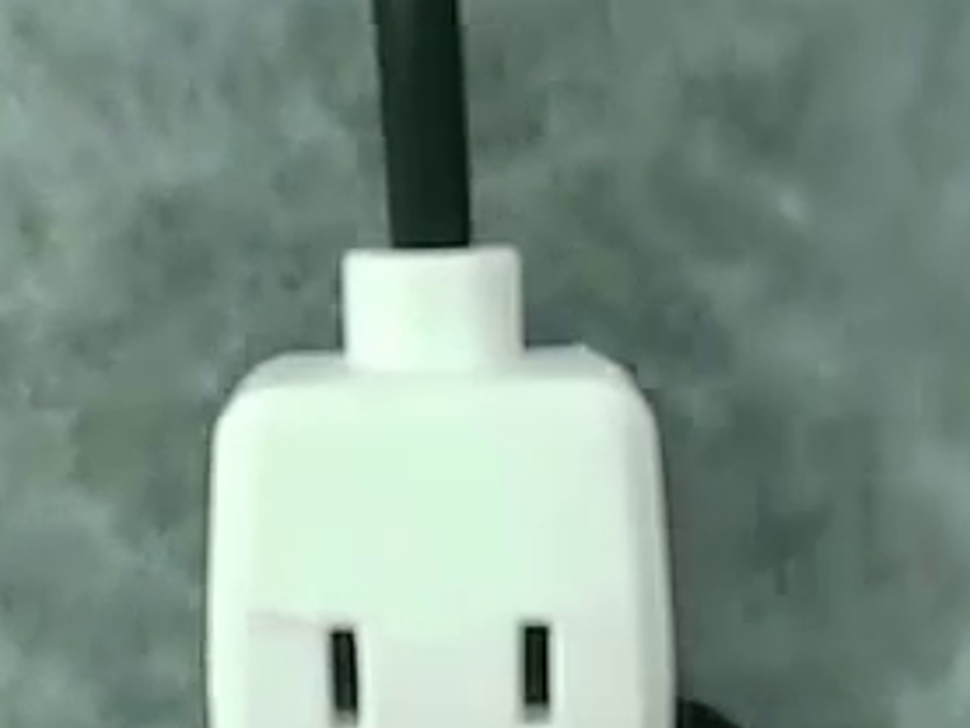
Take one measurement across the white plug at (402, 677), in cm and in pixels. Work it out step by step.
Real size: about 2.7 cm
Endpoints: (207, 682), (669, 671)
Size in pixels = sqrt((669 - 207)^2 + (682 - 671)^2) = 462 px
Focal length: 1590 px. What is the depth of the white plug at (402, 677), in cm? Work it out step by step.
Depth = focal length * real size / size in pixels = 1590 * 2.7 / 462 = 9.3 cm
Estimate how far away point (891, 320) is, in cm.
10.5
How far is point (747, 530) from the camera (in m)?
0.108
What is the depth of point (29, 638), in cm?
10.7
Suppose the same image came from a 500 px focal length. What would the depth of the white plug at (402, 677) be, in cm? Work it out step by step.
Depth = focal length * real size / size in pixels = 500 * 2.7 / 462 = 2.9 cm
